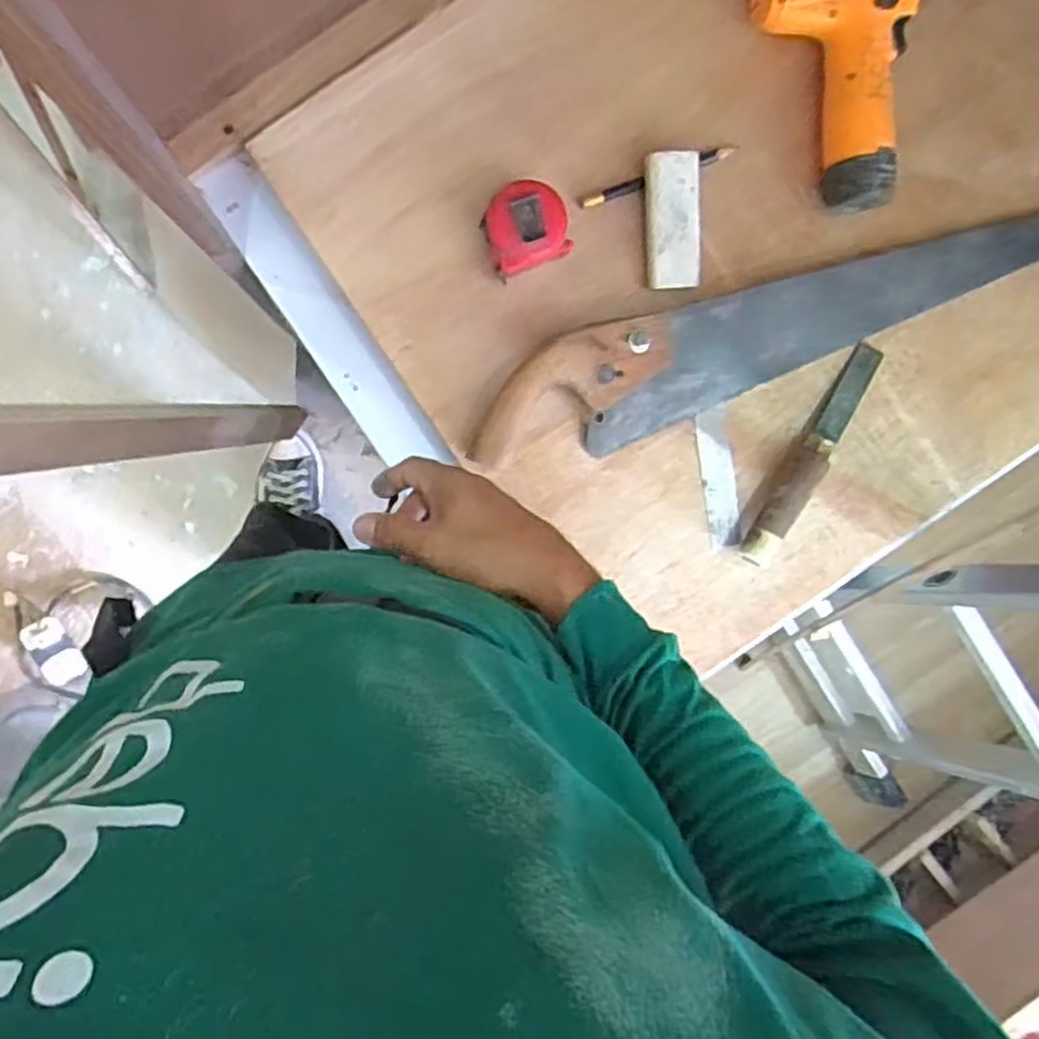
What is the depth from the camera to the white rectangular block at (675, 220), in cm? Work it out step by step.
Edges: (673, 150), (672, 289)
Real size across the line of sight ~ 11.1 cm
Apparent size = sqrt((673 - 672)**2 + (289 - 150)**2) = 139 px
Focal length ~ 790 px
Depth = focal length * real size / apparent size = 790 * 11.1 / 139 = 63.1 cm
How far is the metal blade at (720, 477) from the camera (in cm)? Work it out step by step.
Edges: (708, 409), (727, 548)
Real size across the line of sight ~ 11.9 cm
Apparent size = sqrt((727 - 708)**2 + (548 - 409)**2) = 140 px
Depth = focal length * real size / apparent size = 790 * 11.9 / 140 = 67.2 cm
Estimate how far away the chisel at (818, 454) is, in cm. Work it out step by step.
Edges: (878, 348), (744, 558)
Real size across the line of sight ~ 20.6 cm
Apparent size = sqrt((878 - 744)**2 + (558 - 348)**2) = 249 px
Depth = focal length * real size / apparent size = 790 * 20.6 / 249 = 65.4 cm
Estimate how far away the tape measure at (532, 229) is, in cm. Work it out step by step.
Edges: (485, 240), (567, 209)
Real size across the line of sight ~ 6.9 cm
Apparent size = sqrt((567 - 485)**2 + (240 - 209)**2) = 88 px
Depth = focal length * real size / apparent size = 790 * 6.9 / 88 = 61.9 cm
